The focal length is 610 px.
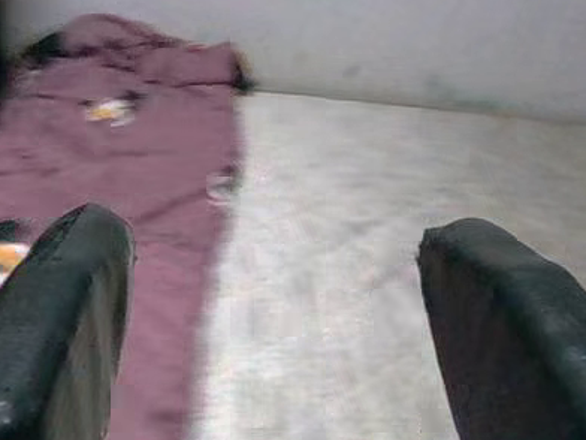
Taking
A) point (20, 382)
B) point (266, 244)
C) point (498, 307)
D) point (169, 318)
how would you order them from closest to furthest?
1. point (20, 382)
2. point (498, 307)
3. point (169, 318)
4. point (266, 244)

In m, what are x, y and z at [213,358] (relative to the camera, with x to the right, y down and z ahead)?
(-0.085, 0.146, 0.636)

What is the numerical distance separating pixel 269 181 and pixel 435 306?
35.06 inches

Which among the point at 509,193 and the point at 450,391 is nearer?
the point at 450,391

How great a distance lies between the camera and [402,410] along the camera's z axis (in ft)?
2.017

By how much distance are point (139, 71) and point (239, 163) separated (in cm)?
35.5

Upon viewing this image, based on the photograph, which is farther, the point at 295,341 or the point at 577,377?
the point at 295,341

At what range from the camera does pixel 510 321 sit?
2.91 inches

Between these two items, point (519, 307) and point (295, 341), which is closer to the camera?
point (519, 307)

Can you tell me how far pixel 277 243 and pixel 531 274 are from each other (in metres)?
0.764

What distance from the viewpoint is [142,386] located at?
1.805 ft

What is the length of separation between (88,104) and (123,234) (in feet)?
3.475

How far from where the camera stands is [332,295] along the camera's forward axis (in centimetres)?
75.6

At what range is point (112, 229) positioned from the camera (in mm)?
87

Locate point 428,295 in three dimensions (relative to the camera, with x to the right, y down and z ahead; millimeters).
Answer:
(23, 13, 108)

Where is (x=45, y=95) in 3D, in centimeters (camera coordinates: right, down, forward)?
(-46.0, -23.2, 108.5)

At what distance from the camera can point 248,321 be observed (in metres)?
0.693

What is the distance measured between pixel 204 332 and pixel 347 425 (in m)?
0.181

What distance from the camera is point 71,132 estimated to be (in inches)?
38.25

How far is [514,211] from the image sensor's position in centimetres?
101.2

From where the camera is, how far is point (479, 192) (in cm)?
105.6

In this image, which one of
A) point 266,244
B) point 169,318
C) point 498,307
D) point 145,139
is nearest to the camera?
point 498,307

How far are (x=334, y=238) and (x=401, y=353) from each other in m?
0.227
